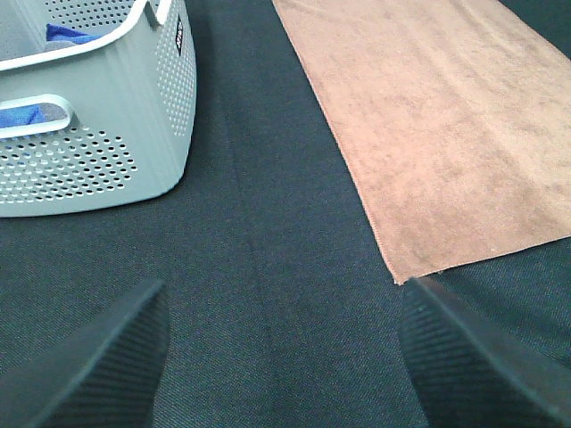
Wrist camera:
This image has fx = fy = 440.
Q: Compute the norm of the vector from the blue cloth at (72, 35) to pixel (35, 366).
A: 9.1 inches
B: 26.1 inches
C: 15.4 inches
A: B
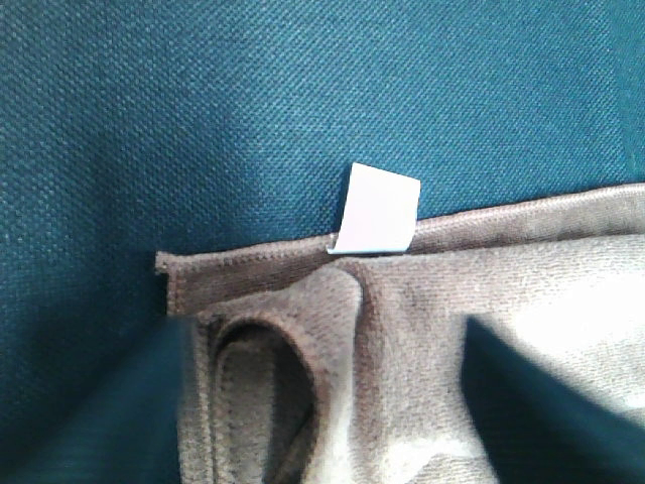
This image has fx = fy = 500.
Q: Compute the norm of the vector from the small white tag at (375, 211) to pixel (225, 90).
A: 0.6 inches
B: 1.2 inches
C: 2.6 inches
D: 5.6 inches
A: C
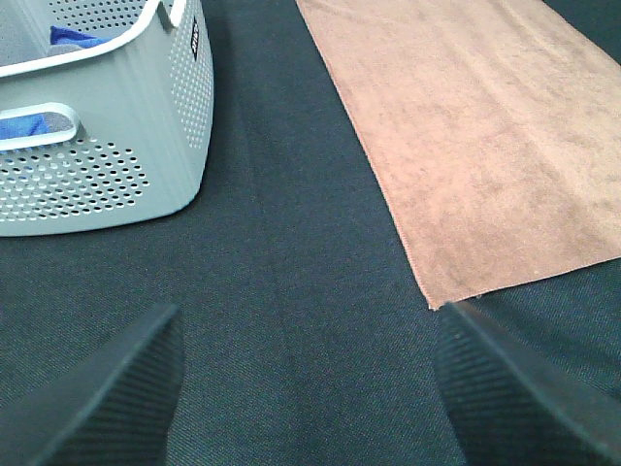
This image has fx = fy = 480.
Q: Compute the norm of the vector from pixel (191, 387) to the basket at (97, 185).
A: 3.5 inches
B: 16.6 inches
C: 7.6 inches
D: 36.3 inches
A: C
